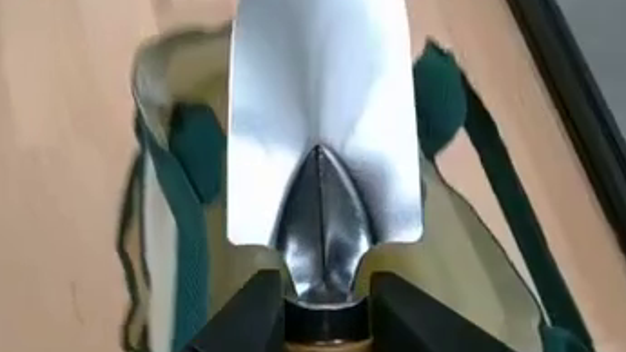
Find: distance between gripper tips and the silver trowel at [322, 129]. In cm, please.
3.2
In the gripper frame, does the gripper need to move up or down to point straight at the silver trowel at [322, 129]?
up
